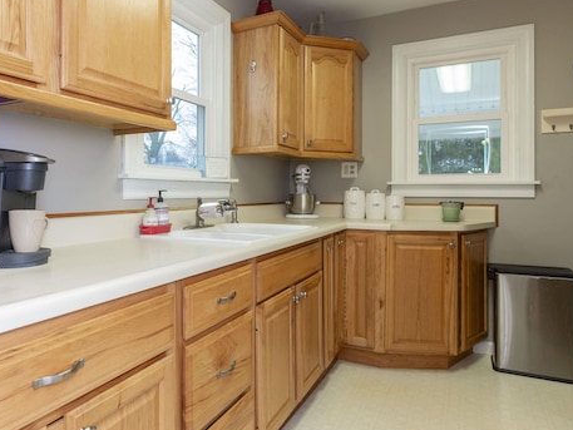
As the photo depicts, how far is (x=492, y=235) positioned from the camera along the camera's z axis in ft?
9.70

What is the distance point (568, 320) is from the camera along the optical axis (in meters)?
2.56

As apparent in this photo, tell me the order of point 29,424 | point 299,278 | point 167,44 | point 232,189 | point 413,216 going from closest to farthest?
point 29,424 → point 167,44 → point 299,278 → point 232,189 → point 413,216

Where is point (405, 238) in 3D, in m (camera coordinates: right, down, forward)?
(0.71, 0.14, 2.55)

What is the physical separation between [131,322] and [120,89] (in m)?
0.74

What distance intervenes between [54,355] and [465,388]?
233 centimetres

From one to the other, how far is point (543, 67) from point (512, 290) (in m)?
1.46

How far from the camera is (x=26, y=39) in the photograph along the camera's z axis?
3.06 ft

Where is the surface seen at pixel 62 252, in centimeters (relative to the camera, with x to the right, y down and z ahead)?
(-73, 12, 127)

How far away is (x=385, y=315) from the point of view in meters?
2.59

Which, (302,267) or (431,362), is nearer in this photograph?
(302,267)

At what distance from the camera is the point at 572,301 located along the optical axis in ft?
8.36

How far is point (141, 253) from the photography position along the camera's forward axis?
4.13ft

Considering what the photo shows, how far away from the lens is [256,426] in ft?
5.01

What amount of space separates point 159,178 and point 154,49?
65 cm

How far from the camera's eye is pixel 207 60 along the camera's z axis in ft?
7.65

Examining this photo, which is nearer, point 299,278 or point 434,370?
point 299,278

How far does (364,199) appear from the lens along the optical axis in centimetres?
307

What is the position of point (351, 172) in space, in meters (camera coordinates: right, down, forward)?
(0.50, -0.34, 3.24)

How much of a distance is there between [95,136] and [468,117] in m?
2.55

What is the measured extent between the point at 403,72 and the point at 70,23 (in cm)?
260

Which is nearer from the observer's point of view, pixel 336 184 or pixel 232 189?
pixel 232 189

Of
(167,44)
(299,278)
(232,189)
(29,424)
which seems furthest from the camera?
(232,189)
